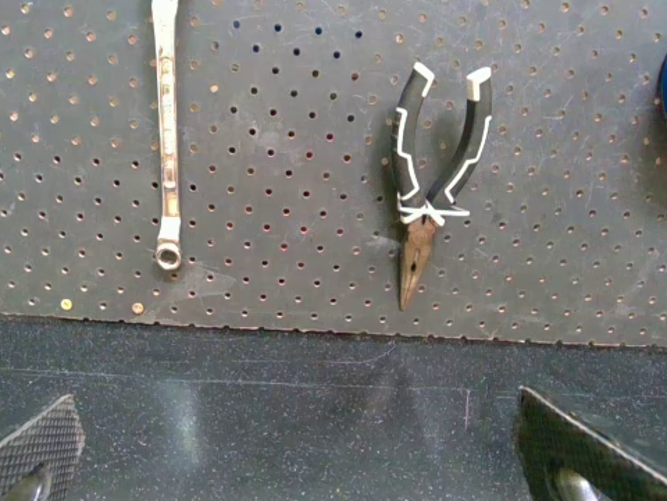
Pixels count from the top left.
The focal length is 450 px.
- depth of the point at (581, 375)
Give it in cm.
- The point at (581, 375) sits about 34.4 centimeters away.
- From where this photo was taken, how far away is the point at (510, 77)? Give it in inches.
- Somewhere near 12.0 inches.
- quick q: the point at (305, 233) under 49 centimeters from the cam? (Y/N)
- Y.
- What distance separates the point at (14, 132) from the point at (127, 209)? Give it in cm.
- Around 8.5 centimeters.
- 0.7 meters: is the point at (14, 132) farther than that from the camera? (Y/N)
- N.
